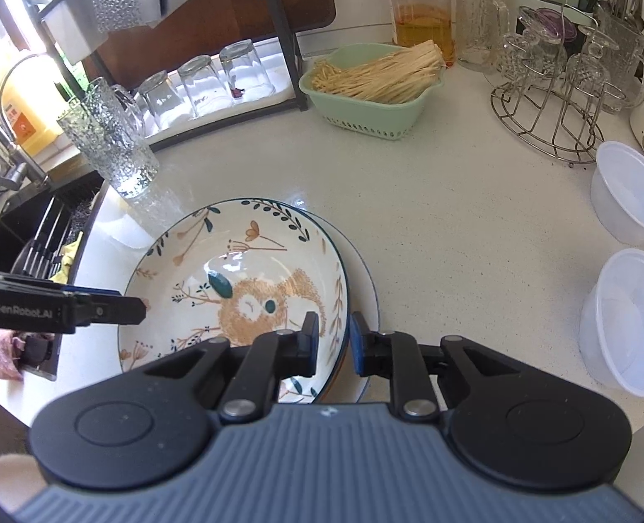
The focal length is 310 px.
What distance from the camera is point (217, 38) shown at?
32.6 cm

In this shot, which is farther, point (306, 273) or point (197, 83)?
point (197, 83)

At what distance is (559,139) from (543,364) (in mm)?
266

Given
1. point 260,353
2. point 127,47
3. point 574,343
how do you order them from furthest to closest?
point 127,47
point 574,343
point 260,353

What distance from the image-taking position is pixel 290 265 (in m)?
0.22

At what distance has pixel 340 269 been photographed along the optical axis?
0.17 meters

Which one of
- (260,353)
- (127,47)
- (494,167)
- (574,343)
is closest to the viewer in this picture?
(260,353)

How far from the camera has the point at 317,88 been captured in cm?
29.4

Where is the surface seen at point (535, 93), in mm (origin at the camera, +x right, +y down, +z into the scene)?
(296, -228, 301)

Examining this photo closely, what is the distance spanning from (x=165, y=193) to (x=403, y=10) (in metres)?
0.39

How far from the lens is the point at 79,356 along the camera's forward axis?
0.810 ft

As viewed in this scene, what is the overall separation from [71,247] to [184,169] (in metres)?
0.23

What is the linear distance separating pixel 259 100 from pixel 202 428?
390 mm

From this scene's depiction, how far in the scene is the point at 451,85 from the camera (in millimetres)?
340

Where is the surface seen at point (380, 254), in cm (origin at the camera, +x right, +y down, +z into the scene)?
(4.7, -0.6, 24.4)

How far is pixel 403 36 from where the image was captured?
33.0cm

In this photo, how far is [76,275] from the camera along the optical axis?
31.1 centimetres

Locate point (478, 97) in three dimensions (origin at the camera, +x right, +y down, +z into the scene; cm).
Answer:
(20.3, -21.0, 32.0)

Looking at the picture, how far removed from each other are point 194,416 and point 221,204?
206mm

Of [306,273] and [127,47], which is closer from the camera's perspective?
[306,273]

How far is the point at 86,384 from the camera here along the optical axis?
23.1 centimetres

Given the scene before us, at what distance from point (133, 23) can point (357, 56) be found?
0.28m
